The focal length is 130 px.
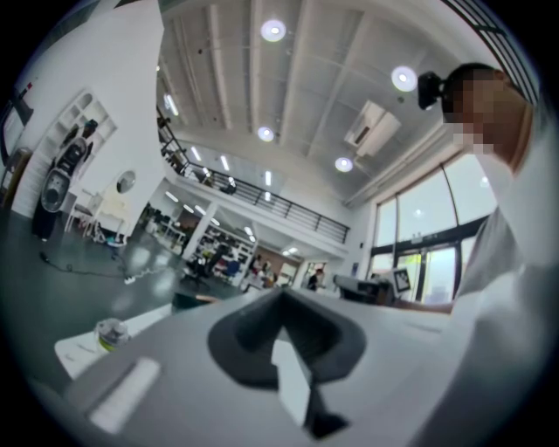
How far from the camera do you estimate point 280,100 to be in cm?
372.2

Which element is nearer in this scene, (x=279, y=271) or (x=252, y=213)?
(x=252, y=213)

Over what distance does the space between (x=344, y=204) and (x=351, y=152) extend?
2079mm

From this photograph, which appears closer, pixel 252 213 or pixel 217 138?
pixel 252 213

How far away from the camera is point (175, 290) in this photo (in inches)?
69.07

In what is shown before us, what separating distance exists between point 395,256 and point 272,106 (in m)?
6.263

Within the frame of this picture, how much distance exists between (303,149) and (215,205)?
4.286 meters

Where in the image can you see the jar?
(110,332)

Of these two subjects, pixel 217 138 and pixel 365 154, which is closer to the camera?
pixel 365 154

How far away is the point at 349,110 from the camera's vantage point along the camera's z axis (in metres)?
3.036

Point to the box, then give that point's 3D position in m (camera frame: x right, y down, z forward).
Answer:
(194, 300), at (-0.444, 0.395, 0.555)

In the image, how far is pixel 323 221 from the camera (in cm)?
487.5

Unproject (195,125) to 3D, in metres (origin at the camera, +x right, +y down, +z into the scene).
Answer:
(-4.587, -5.325, 5.389)

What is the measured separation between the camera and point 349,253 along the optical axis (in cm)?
419.8

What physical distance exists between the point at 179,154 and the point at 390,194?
7.890 metres

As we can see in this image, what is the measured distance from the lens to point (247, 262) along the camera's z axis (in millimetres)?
4227

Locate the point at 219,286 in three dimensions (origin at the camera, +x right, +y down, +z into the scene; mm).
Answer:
(-1621, 1669, 3150)

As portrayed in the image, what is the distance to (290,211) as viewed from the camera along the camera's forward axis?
4.850 m

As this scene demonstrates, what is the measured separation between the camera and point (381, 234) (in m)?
3.505
